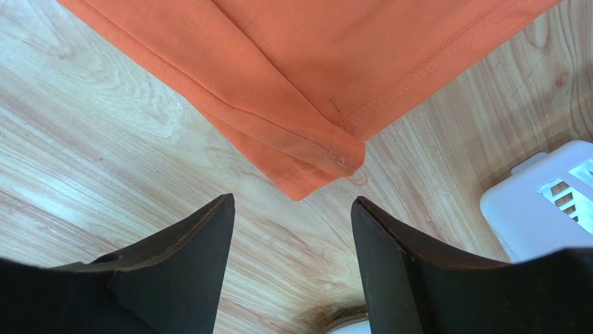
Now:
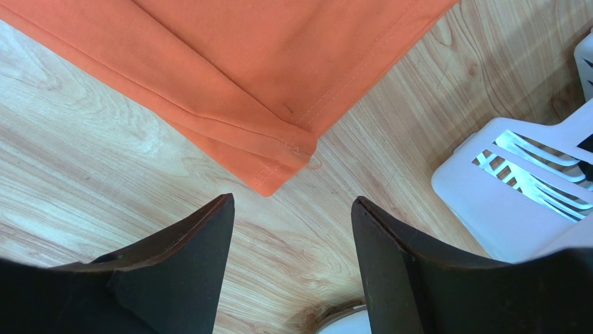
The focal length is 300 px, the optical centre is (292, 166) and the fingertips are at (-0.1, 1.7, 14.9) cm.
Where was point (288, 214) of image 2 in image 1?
[314, 217]
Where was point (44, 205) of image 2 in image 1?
[53, 182]
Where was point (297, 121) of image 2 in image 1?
[342, 121]
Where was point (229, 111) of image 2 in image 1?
[267, 104]
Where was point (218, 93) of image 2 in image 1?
[258, 81]
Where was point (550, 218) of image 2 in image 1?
out of view
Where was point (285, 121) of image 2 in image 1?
[329, 120]
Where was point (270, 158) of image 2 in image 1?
[306, 161]
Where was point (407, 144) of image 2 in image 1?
[461, 157]
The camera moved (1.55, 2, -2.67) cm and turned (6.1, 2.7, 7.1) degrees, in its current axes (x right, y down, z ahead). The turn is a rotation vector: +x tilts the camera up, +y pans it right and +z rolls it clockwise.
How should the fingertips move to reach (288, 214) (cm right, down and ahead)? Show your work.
In image 1: (314, 217)
Lens distortion: small
Corrected for the turn = (314, 217) rotated by (-6.1, -2.7, -7.1) degrees = (308, 248)
Disparity in y = 248 - 214 = 34 px
Pixels from centre = 248 - 166 = 82 px
Depth = (focal length * move down - pixels from centre * move ahead) / disparity = (300 * 2 - 82 * (-2.67)) / 34 = (600 - (-218.94)) / 34 = 818.94 / 34 = 24.1 cm
Right of the camera = (x - centre x) * depth / focal length = (288 - 292) * 24.1 / 300 = -0.3 cm
Down from the camera = (y - centre y) * depth / focal length = (214 - 166) * 24.1 / 300 = 3.9 cm
Offset = (right, down, depth) - fingertips = (-0.3, 3.9, 24.1) - (-0.1, 1.7, 14.9) = (-0.2, 2.2, 9.2) cm
Would closing now pinch that exact spot? no
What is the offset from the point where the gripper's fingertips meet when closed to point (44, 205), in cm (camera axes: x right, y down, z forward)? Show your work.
In image 1: (53, 182)
Lens distortion: small
Corrected for the turn = (53, 182) rotated by (-6.1, -2.7, -7.1) degrees = (31, 248)
Disparity in y = 248 - 205 = 43 px
Pixels from centre = 248 - 166 = 82 px
Depth = (focal length * move down - pixels from centre * move ahead) / disparity = (300 * 2 - 82 * (-2.67)) / 43 = (600 - (-218.94)) / 43 = 818.94 / 43 = 19.0 cm
Right of the camera ~ -16.0 cm
Down from the camera ~ 2.5 cm
Offset = (right, down, depth) - fingertips = (-16.0, 2.5, 19.0) - (-0.1, 1.7, 14.9) = (-15.9, 0.8, 4.1) cm
Would closing now pinch that exact spot? no
